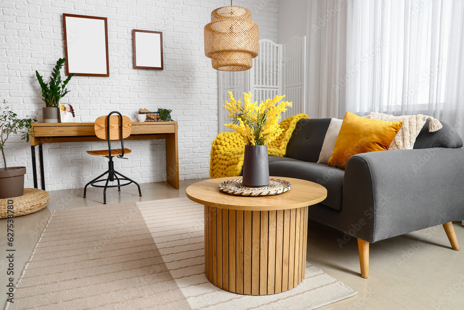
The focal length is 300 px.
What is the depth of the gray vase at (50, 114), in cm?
312.5
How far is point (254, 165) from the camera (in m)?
1.407
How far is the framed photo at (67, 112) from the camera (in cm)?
329.3
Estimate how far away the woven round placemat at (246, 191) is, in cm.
138.0
